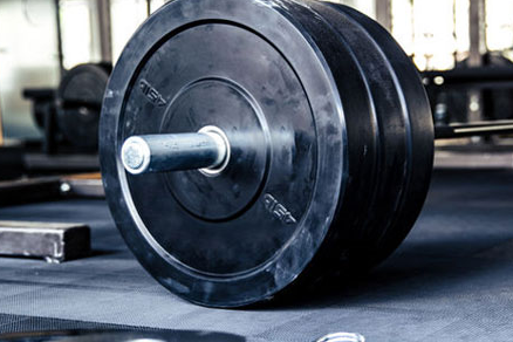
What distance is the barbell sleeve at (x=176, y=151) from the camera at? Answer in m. ~2.04 meters
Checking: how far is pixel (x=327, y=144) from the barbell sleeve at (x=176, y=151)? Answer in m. ~0.21 meters
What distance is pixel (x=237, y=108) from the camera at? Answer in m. ~2.14 meters
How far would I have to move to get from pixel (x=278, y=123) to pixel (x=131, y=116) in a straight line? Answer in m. ~0.29 meters
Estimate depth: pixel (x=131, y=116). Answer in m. ~2.27 meters
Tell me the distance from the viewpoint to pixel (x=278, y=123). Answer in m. ~2.11 meters
